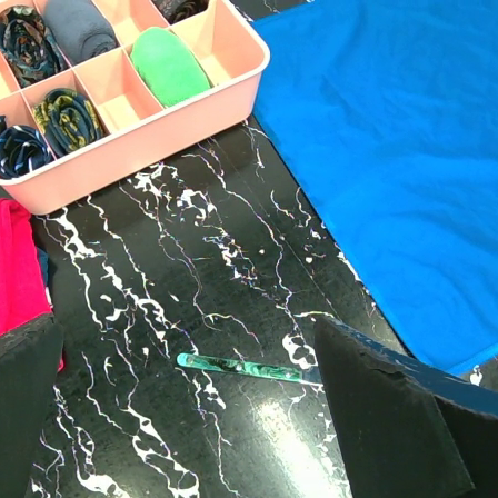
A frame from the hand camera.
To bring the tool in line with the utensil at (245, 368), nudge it right.
